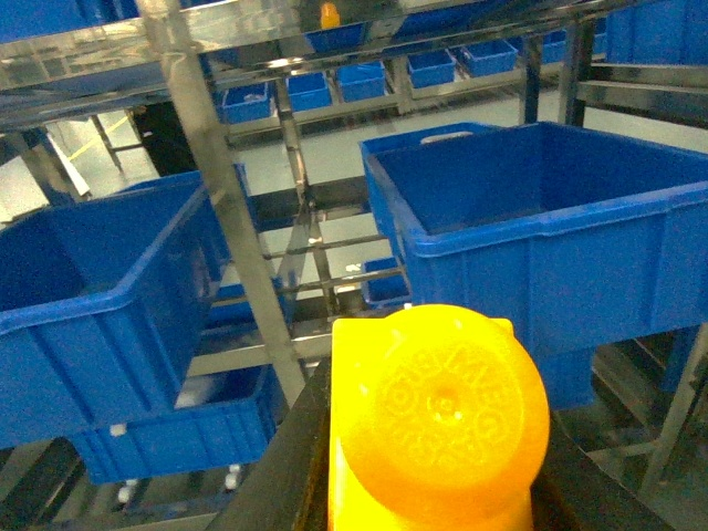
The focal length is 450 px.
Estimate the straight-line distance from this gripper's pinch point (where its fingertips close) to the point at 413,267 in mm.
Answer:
382

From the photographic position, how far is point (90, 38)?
0.41 m

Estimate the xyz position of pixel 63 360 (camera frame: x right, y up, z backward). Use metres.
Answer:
(-0.309, -0.088, -0.461)

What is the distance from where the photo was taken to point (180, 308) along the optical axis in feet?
1.93

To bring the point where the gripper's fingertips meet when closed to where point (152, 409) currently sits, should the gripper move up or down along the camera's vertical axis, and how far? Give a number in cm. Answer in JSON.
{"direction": "down", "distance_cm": 13.2}

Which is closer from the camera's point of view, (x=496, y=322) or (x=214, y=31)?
(x=496, y=322)

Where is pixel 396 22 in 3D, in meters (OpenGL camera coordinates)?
(0.037, 0.266, -0.466)

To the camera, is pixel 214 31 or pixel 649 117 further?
pixel 649 117

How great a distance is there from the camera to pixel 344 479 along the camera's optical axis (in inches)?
2.78

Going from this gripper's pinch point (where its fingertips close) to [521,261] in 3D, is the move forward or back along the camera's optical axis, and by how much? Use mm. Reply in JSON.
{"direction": "forward", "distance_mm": 329}

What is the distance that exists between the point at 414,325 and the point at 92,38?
481 millimetres

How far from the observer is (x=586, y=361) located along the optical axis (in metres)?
0.90

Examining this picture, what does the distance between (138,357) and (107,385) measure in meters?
0.05

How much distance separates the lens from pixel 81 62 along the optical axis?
1.384 feet

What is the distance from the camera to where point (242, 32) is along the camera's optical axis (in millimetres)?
411

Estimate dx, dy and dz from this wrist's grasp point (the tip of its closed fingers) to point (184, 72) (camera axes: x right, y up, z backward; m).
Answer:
(-0.179, 0.218, -0.326)

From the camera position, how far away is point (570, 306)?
1.522 ft

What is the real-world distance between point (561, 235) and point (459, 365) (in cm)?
39.8

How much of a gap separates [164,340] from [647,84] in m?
1.02

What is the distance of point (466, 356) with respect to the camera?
2.52 inches

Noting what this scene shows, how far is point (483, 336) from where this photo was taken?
0.07m

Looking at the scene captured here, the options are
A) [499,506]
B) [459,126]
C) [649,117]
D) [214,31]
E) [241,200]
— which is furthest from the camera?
[459,126]

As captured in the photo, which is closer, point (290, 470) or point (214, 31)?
point (290, 470)

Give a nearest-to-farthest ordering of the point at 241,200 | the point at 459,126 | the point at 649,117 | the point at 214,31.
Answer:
the point at 214,31
the point at 241,200
the point at 649,117
the point at 459,126

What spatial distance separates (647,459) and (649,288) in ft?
2.11

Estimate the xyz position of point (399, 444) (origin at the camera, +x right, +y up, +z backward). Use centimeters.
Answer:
(0.5, -2.3, -6.0)
